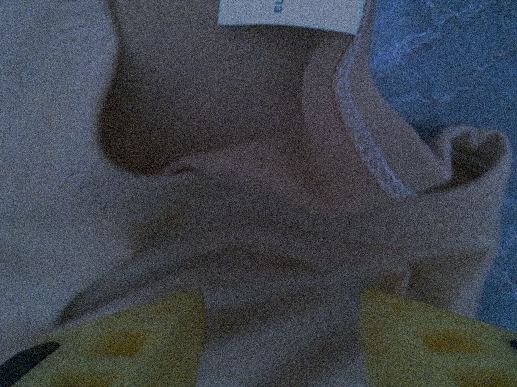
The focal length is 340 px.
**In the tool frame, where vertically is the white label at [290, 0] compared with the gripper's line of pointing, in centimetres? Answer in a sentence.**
Measured in the wrist cam image, the white label at [290, 0]'s vertical distance from the end effector's aim line is 7.6 cm up.

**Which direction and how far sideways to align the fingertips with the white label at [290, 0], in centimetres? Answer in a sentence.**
Measured left/right from the fingertips, the white label at [290, 0] sits 0.2 cm right.

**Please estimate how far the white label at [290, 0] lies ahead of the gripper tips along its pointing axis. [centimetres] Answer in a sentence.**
Along the gripper's pointing direction, the white label at [290, 0] lies ahead of the fingertips by 2.3 cm.

